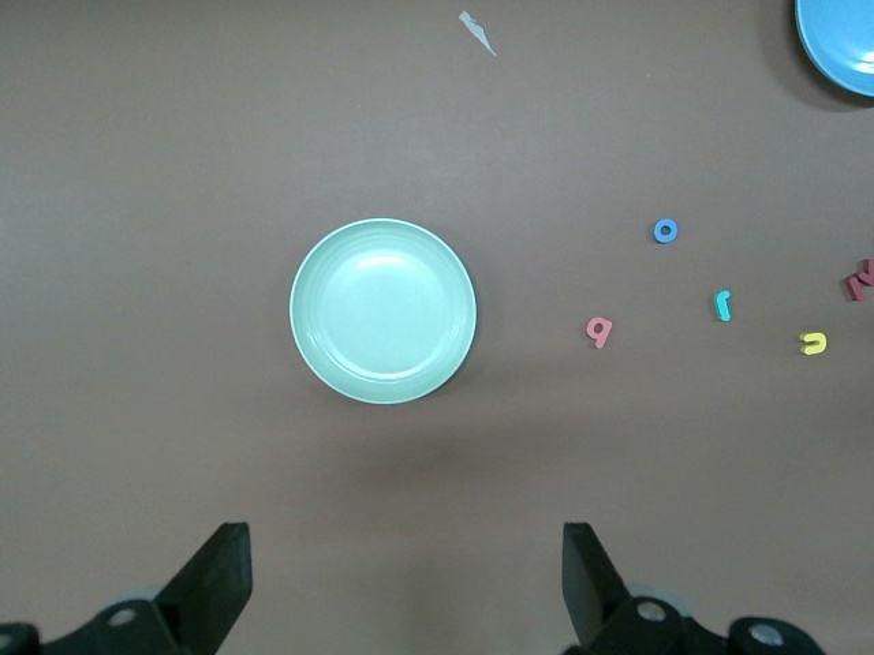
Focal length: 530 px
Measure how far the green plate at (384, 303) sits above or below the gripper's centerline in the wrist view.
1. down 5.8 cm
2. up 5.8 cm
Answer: 2
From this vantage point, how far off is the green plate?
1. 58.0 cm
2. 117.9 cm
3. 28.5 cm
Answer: 1
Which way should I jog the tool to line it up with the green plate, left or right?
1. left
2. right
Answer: 1
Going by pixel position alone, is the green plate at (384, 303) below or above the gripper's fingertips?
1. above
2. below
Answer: 1
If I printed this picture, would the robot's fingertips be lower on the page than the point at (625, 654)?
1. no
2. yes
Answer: 1
